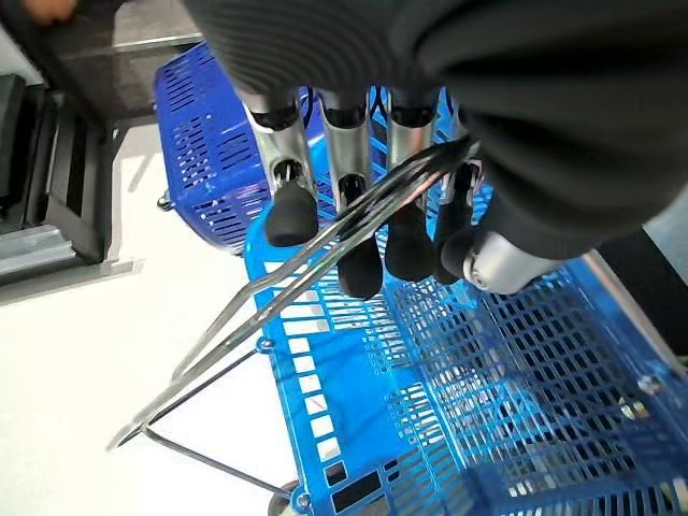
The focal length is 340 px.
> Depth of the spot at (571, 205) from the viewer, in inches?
2.5 inches
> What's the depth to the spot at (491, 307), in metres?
0.407 metres
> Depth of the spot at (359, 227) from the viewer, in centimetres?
11.4 centimetres
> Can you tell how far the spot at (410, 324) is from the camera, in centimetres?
45.7 centimetres
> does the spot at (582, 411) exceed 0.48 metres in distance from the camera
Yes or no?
no
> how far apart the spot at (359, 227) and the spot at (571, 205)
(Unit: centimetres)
6.4 centimetres
